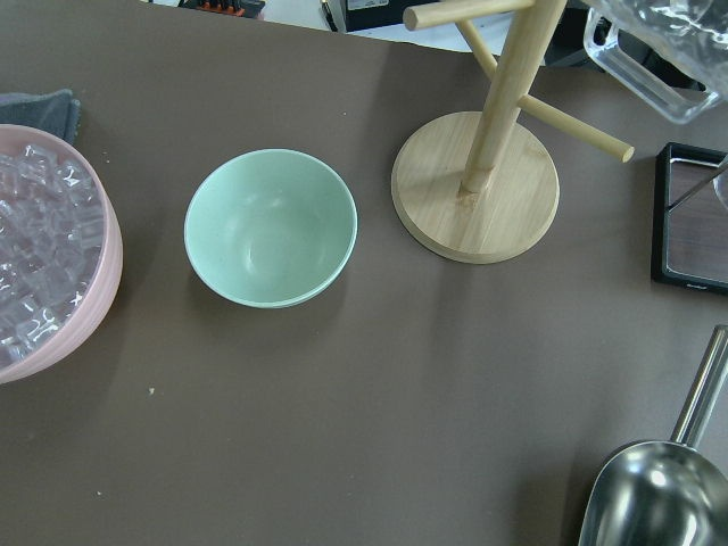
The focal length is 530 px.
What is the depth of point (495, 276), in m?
0.454
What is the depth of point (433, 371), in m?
0.427
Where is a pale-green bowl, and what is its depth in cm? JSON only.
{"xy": [271, 218], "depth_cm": 45.8}
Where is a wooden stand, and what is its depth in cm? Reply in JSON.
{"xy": [473, 179], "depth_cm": 44.5}
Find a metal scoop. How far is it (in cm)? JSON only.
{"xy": [658, 494], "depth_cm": 37.4}
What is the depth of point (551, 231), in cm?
46.7
